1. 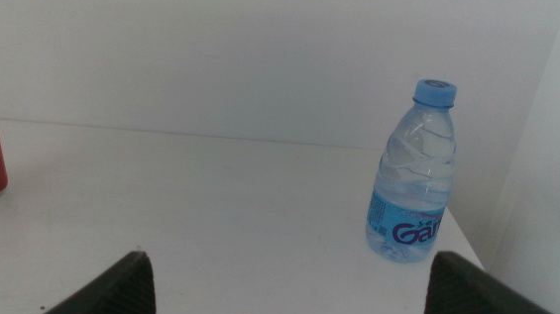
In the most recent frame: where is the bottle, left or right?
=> right
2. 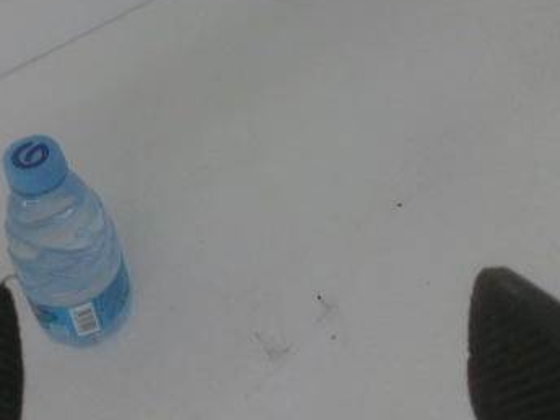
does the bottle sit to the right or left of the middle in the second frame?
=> left
